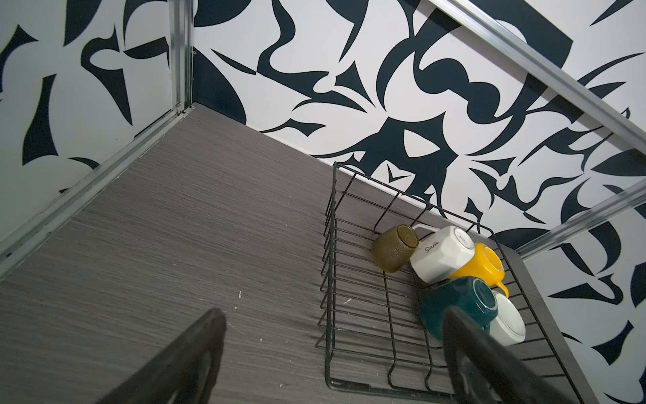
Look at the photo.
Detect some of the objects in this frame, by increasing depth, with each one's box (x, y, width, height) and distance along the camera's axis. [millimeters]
dark teal mug: [420, 276, 78, 64], 360 mm
black wire dish rack: [316, 163, 267, 240], 387 mm
white cup: [489, 291, 37, 55], 393 mm
olive brown cup: [370, 224, 49, 49], 425 mm
white cup: [410, 224, 65, 59], 449 mm
yellow mug: [448, 243, 61, 55], 456 mm

